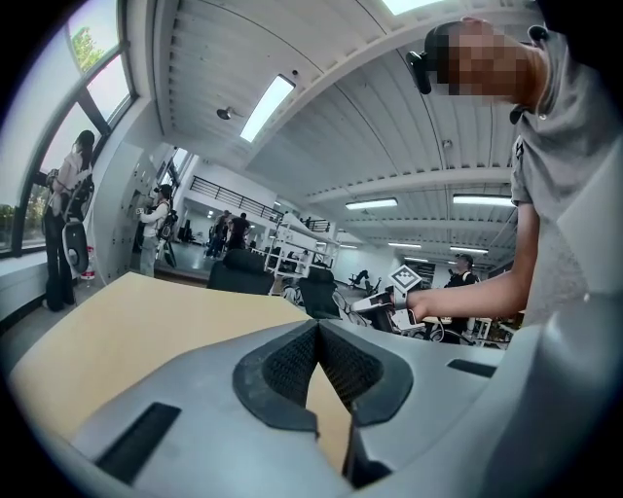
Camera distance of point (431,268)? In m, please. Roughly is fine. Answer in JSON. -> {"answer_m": 4.4}
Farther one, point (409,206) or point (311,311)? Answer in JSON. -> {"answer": "point (409,206)"}
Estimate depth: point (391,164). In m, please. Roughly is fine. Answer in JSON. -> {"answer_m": 2.0}
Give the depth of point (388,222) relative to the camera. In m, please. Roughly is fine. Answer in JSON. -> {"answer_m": 4.0}
